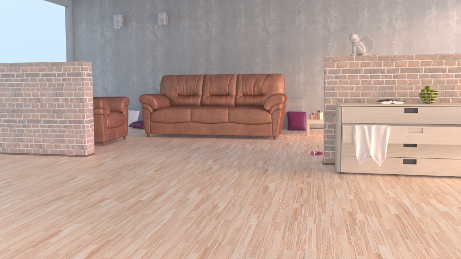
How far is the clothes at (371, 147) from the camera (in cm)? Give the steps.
Edges: (378, 125), (378, 166)
True size ≈ 33.5 cm
Apparent size = 166 - 125 = 41 px
Focal length ≈ 450 px
Depth = focal length · true size / apparent size = 450 · 33.5 / 41 = 367.7 cm
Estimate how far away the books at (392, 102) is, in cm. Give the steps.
Edges: (376, 101), (403, 101)
True size ≈ 24.2 cm
Apparent size = 403 - 376 = 27 px
Depth = focal length · true size / apparent size = 450 · 24.2 / 27 = 403.3 cm
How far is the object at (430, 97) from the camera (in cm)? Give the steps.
Edges: (418, 95), (438, 95)
True size ≈ 17.5 cm
Apparent size = 438 - 418 = 20 px
Depth = focal length · true size / apparent size = 450 · 17.5 / 20 = 393.8 cm
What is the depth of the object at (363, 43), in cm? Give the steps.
Edges: (350, 41), (373, 41)
True size ≈ 22.2 cm
Apparent size = 373 - 350 = 23 px
Depth = focal length · true size / apparent size = 450 · 22.2 / 23 = 434.3 cm
